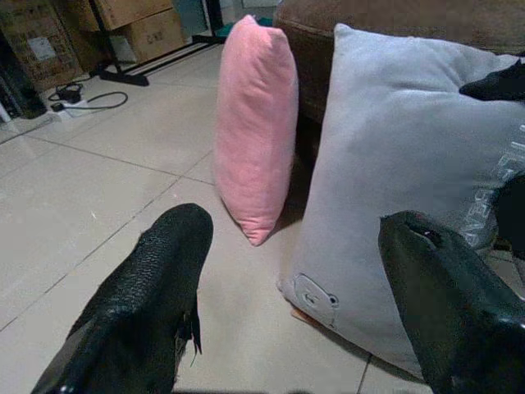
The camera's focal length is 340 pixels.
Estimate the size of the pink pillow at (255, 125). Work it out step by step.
Physical span ≈ 37.7 cm
Endpoints: (249, 238), (262, 27)
Span in the image = sqrt((262 - 249)^2 + (238 - 27)^2) = 211 px
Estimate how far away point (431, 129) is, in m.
0.318
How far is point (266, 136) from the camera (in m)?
0.560
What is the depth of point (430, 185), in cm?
32.4
